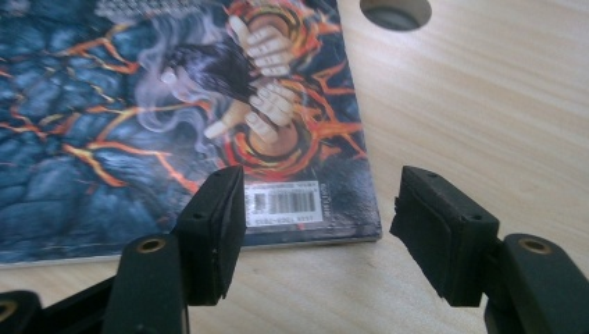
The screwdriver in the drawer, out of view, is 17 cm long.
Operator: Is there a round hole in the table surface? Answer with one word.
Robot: Yes
Operator: The surface at [191, 215] and the surface at [36, 274]: which is further from the camera?
Robot: It would be the surface at [36, 274].
Operator: the surface at [97, 198] vs the book at [172, 105], which is further away
Robot: Looks like the book at [172, 105].
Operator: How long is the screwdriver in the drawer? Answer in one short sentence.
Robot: The screwdriver is 17 cm long.
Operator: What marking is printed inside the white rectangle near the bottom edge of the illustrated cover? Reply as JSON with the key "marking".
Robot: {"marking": "barcode"}
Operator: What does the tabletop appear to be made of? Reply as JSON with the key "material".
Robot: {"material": "wood"}
